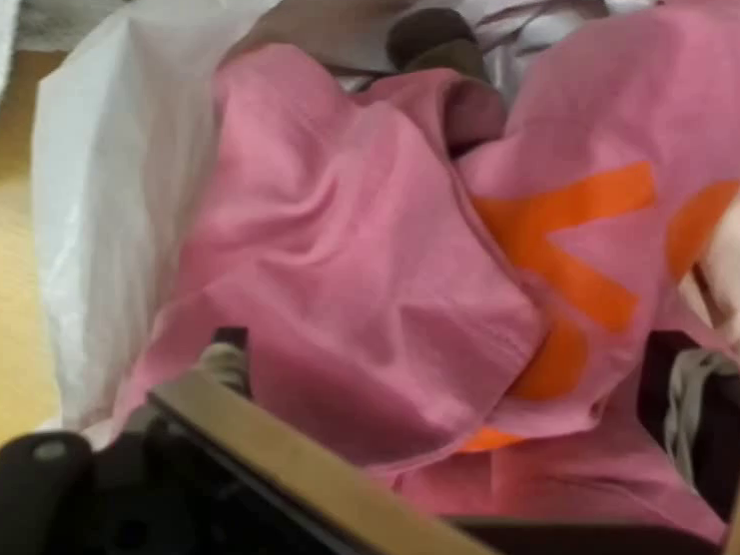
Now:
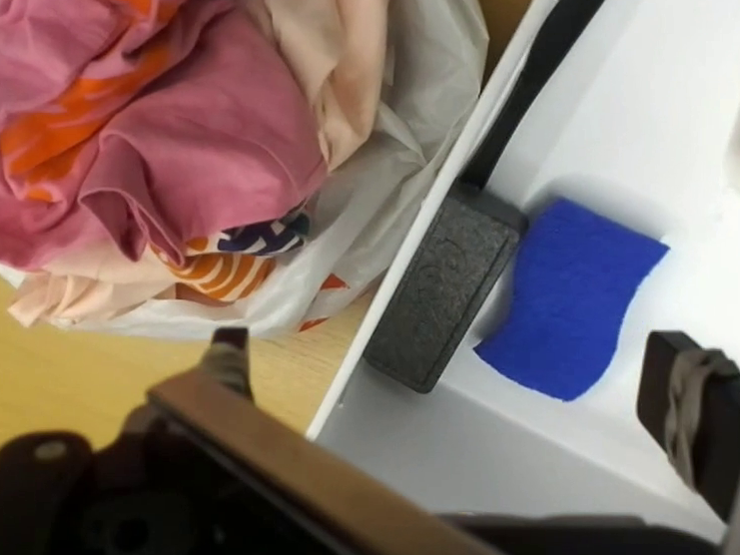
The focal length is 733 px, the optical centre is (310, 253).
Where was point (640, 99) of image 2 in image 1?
out of view
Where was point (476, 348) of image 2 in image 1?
out of view
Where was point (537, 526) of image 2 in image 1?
on the gripper
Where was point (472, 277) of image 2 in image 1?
out of view
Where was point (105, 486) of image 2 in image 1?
on the gripper
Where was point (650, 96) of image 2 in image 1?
out of view
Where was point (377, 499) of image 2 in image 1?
on the gripper
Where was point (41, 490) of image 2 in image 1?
on the gripper
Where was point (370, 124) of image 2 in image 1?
out of view
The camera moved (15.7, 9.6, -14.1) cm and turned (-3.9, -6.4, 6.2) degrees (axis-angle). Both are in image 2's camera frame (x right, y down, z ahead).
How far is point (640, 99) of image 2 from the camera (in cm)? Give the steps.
In image 1: out of view, so can't triangulate
Depth: about 38.2 cm
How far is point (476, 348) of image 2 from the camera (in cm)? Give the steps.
In image 1: out of view, so can't triangulate
Depth: about 46.3 cm
